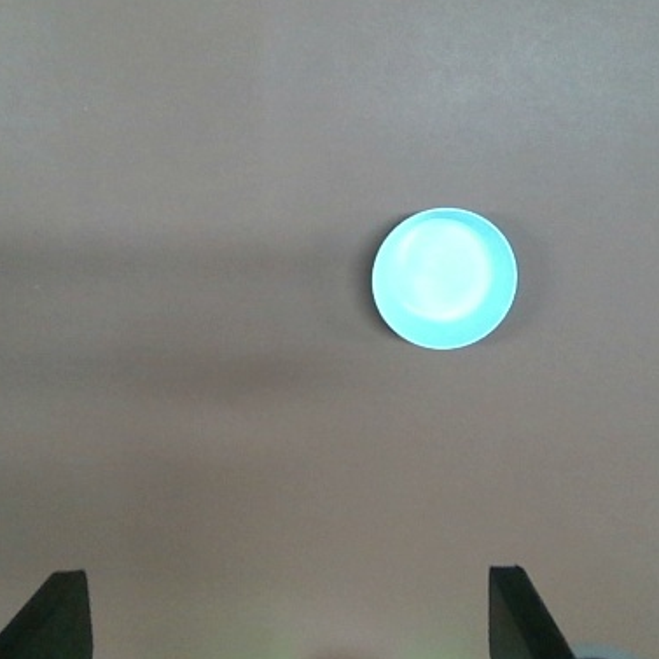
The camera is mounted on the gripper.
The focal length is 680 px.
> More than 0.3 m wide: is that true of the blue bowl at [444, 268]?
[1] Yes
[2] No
[2]
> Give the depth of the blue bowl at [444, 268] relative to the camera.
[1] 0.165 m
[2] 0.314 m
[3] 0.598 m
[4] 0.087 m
[3]
